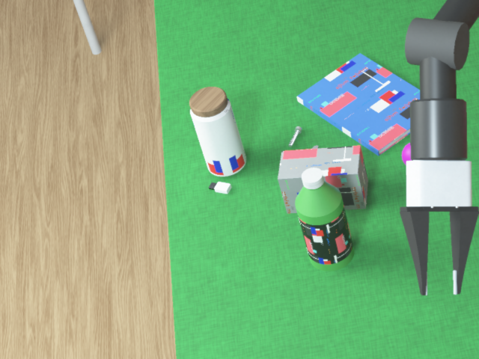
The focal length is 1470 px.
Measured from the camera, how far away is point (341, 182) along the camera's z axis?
2184 mm

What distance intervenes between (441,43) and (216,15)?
0.93m

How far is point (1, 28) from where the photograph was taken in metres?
4.42

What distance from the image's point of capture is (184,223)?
228.1 centimetres

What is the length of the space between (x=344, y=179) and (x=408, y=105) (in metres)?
0.24

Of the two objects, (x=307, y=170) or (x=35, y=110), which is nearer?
(x=307, y=170)

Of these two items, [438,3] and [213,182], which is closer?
[213,182]

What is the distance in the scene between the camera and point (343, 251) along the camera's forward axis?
6.969 feet

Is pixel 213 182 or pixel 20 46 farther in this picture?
pixel 20 46

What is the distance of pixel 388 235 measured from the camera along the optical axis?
2.17m

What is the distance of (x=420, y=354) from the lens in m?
2.00

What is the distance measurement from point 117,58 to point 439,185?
8.220ft

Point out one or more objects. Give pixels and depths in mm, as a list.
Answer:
- bottle [323, 222]: 2073 mm
- box [334, 169]: 2184 mm

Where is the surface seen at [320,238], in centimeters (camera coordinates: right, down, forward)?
(11.6, 8.5, 209.7)

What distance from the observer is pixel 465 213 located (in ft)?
5.88

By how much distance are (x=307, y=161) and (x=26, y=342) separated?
1.46m

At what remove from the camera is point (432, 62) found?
1.78 m

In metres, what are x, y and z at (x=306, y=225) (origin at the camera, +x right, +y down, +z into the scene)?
(0.095, 0.065, 2.088)
